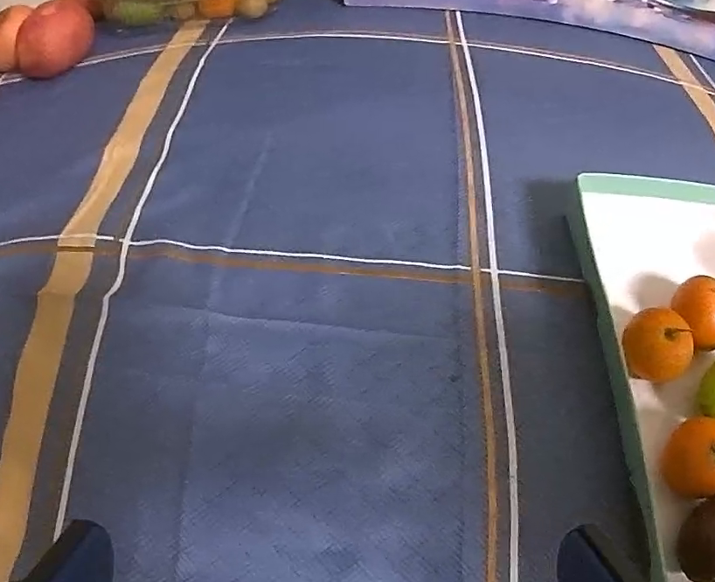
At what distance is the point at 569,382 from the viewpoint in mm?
234

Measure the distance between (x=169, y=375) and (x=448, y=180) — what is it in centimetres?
18.6

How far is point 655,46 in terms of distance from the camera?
0.419 m

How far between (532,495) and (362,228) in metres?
0.159

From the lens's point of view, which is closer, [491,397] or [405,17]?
[491,397]

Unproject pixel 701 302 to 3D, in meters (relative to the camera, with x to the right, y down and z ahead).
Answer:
(0.167, 0.000, 0.222)

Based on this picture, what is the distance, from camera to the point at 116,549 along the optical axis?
0.191m

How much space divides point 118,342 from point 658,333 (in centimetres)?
25.7

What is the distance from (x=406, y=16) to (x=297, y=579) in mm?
429

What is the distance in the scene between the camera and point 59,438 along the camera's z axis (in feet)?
0.717

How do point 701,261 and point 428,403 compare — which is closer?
point 428,403

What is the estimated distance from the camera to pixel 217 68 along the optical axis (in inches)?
14.90

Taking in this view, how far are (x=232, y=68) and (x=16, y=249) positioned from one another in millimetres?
205

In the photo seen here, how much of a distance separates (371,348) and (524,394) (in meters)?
0.073

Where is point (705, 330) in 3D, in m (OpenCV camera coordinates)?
(0.170, 0.013, 0.221)

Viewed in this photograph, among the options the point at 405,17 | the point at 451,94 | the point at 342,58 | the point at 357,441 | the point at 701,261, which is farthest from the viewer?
the point at 405,17

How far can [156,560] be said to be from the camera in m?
0.189

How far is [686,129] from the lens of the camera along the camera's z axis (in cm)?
33.8

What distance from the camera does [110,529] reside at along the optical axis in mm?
196

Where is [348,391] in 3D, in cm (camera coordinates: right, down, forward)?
(-0.4, 4.4, 23.2)

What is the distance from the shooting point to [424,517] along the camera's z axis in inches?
7.90

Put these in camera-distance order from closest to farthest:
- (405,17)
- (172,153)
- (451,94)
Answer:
(172,153)
(451,94)
(405,17)

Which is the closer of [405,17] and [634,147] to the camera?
[634,147]
